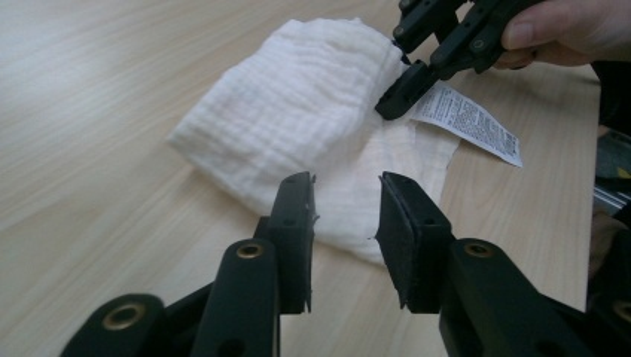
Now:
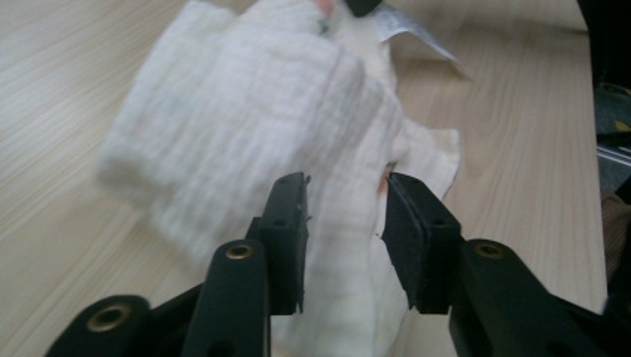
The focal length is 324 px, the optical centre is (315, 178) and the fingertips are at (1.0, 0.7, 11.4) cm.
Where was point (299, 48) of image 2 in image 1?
[359, 41]
